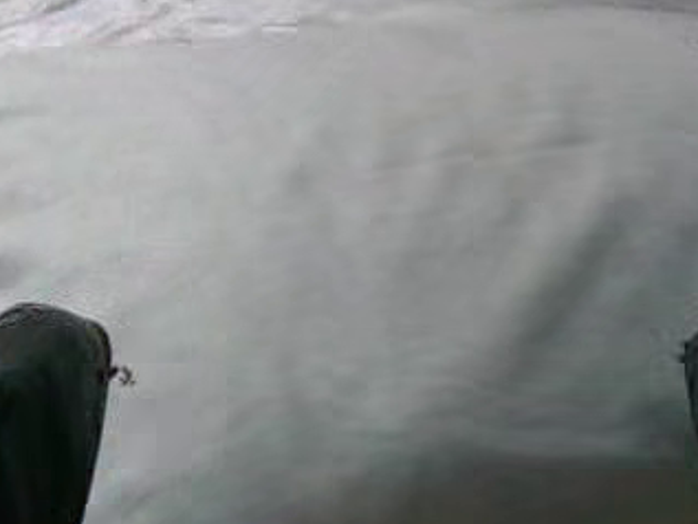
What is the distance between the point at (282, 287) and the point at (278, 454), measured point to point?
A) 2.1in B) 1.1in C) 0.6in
A)
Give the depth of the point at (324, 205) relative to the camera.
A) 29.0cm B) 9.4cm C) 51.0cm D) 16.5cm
A)
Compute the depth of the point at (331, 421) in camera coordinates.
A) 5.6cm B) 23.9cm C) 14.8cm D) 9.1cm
B)
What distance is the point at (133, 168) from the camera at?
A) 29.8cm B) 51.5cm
A)
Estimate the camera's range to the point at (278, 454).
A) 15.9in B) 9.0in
B)
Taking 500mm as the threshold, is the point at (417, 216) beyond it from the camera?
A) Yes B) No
B)
